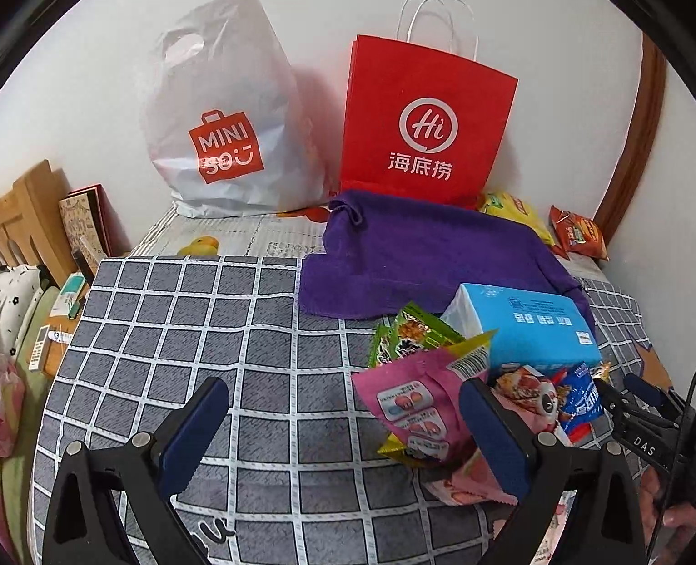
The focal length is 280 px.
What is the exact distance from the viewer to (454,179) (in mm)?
383

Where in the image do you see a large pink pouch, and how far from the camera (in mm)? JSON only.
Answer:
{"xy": [413, 403], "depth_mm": 140}

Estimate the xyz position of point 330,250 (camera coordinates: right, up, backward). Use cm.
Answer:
(-1.8, 3.3, -29.0)

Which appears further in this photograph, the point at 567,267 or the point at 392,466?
the point at 567,267

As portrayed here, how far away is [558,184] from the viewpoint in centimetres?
47.8

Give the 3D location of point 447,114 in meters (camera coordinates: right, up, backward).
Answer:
(0.137, 0.234, -0.318)

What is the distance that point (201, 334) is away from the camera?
222 millimetres

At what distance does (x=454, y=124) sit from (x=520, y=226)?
0.212 m

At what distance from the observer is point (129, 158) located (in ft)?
1.364

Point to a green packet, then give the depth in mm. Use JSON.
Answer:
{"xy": [413, 335], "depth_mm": 177}

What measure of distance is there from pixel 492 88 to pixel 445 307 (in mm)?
311

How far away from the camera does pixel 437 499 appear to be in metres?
0.139

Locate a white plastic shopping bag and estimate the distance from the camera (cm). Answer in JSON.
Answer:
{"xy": [222, 121], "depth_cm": 27.8}

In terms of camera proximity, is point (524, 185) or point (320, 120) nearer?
point (320, 120)

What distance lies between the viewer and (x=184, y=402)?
0.567 feet

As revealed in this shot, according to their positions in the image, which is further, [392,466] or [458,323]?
[458,323]

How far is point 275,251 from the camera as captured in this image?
1.077ft

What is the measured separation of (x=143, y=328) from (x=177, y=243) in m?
0.145

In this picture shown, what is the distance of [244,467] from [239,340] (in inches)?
4.28

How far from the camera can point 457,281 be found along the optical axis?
315mm
